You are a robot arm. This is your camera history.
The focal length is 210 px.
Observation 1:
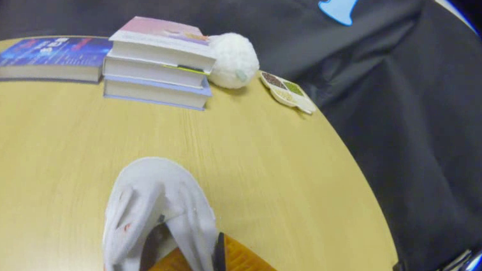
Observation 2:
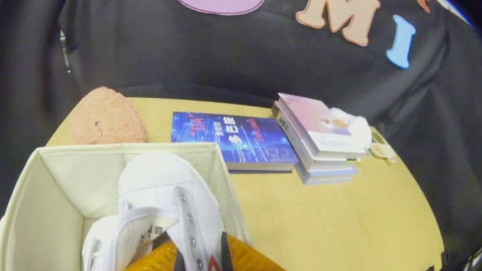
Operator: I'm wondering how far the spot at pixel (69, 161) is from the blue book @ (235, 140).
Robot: Roughly 32.1 cm.
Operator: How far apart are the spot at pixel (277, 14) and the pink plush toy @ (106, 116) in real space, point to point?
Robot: Just about 60.5 cm.
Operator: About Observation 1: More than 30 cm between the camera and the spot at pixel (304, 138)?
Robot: Yes
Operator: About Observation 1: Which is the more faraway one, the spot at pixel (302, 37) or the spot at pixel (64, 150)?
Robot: The spot at pixel (302, 37) is more distant.
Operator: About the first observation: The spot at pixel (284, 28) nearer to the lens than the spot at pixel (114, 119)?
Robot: No
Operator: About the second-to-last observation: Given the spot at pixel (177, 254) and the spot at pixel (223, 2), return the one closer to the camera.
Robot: The spot at pixel (177, 254) is nearer.
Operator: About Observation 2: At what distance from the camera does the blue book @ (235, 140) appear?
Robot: 43.9 cm from the camera.
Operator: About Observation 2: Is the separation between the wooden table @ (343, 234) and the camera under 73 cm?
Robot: Yes
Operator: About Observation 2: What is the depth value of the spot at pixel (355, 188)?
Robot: The depth is 47.5 cm.
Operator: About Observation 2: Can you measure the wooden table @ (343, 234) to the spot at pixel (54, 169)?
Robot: They're about 49.7 cm apart.
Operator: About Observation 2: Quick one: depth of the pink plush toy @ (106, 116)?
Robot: 32.1 cm or so.
